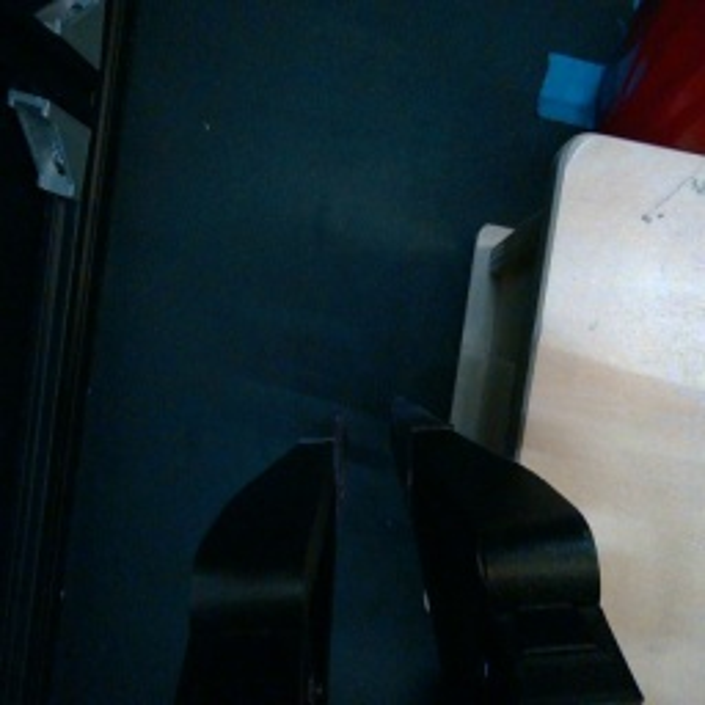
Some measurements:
### Give me the depth of the wooden box seen at (632,389). I need it in m.
0.120 metres

### Measure the point at (367,183) to the point at (516,582), straight line. I need it in m.
0.188 metres

